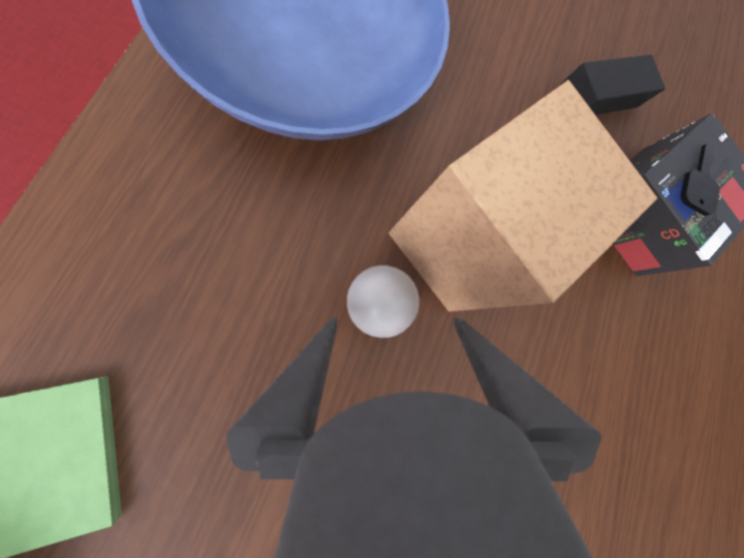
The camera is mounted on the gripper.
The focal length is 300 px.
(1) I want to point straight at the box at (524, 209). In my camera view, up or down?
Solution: up
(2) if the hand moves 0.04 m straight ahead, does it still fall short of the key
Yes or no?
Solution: yes
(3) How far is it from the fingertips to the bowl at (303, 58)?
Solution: 0.194 m
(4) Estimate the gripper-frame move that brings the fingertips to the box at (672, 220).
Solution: 0.191 m to the right, then 0.041 m up, then 0.068 m forward
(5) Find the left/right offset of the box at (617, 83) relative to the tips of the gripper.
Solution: 0.183 m to the right
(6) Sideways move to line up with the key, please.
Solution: 0.210 m to the right
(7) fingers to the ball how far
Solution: 0.013 m
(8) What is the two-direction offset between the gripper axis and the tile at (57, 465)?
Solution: 0.167 m to the left, then 0.061 m down
